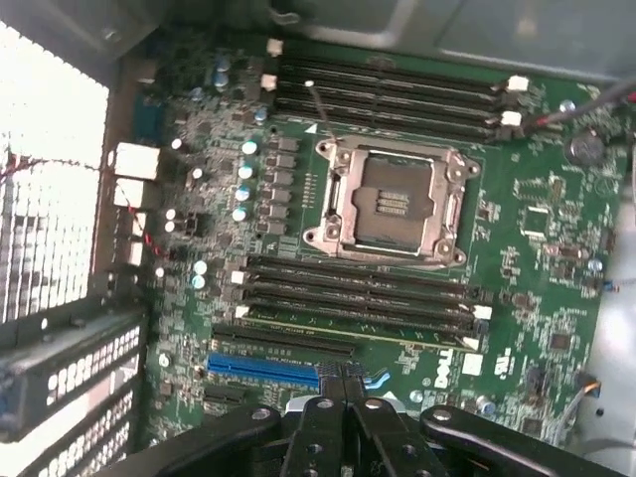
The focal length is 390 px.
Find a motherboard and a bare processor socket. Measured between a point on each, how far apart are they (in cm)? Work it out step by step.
Motherboard: pixel (527, 249), depth ≈ 24.7 cm
Bare processor socket: pixel (390, 204), depth ≈ 24.4 cm
Difference in the image plane ≈ 9.3 cm
Depth difference = 24.7 - 24.4 = 0.3 cm
Straight-line distance = sqrt(difference in the image plane^2 + depth difference^2) = sqrt(9.3^2 + 0.3^2) = 9.3 cm
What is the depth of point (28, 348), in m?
0.16
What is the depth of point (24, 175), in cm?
15.5
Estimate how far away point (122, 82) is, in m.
0.21
